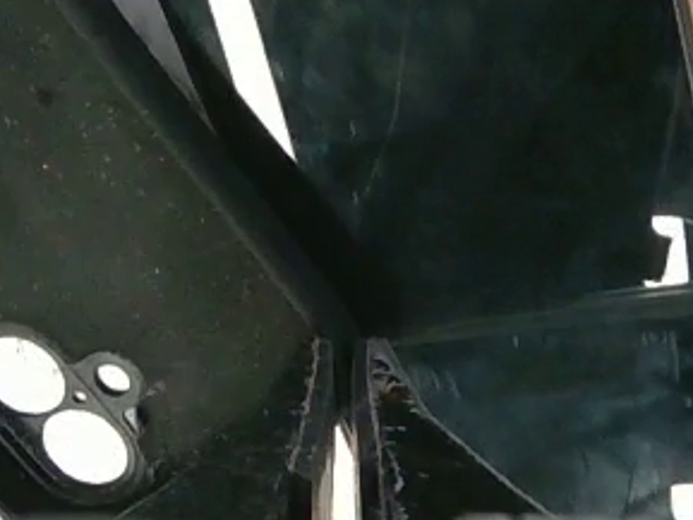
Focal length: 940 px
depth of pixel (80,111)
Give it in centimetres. 14.5cm.
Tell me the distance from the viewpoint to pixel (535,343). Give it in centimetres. 15.2cm.
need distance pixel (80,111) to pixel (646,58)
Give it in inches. 3.3in.
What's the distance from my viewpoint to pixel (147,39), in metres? 0.148m.
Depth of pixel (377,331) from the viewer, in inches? 6.2in.
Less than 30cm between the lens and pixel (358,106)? Yes.
